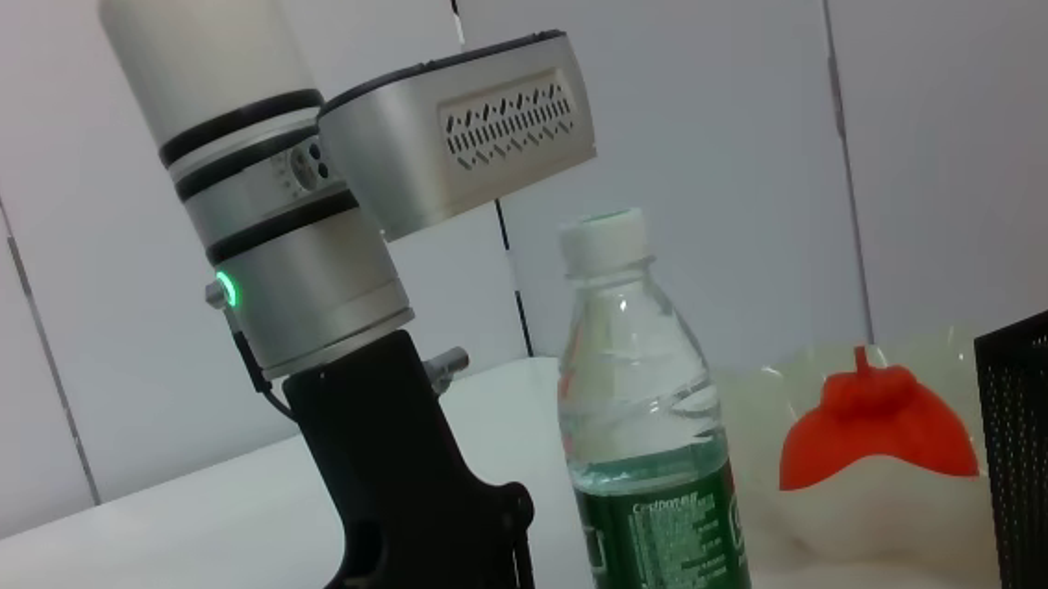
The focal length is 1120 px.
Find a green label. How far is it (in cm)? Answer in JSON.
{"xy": [665, 549], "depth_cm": 40.9}
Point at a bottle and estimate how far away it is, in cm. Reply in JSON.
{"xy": [639, 406], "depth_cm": 40.0}
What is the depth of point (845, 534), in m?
0.48
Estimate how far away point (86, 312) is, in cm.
86.9
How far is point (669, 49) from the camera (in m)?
0.79
